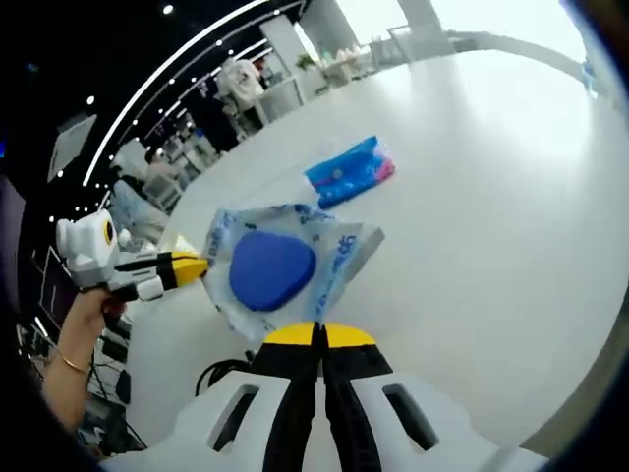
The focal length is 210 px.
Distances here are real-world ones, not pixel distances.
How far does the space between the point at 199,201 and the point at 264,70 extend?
5.414 meters

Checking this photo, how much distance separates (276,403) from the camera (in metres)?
0.045

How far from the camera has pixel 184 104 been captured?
6.540 ft

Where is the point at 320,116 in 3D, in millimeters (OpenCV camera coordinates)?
(7, -386, 623)

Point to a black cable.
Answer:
[221, 374]

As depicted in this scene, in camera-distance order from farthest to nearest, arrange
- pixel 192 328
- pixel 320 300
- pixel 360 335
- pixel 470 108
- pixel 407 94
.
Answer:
pixel 407 94, pixel 470 108, pixel 192 328, pixel 320 300, pixel 360 335

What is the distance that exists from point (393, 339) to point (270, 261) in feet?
0.421

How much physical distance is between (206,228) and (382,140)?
1.480 feet

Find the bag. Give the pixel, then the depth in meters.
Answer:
(339, 259), 0.147 meters

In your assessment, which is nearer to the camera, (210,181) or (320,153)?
(320,153)

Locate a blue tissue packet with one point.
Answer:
[350,173]

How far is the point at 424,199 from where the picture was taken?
23.5 cm

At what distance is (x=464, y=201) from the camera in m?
0.204

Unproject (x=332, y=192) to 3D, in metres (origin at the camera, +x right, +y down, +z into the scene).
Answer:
(0.020, -0.058, 0.303)

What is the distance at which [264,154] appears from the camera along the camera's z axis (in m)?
0.611

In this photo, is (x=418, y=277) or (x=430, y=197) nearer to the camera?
(x=418, y=277)

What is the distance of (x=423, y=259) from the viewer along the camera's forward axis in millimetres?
191

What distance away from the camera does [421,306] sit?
164 millimetres

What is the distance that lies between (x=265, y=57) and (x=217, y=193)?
18.424ft

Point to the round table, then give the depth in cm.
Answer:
[491, 198], 18.5 cm

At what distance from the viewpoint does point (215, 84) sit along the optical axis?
6.366 feet
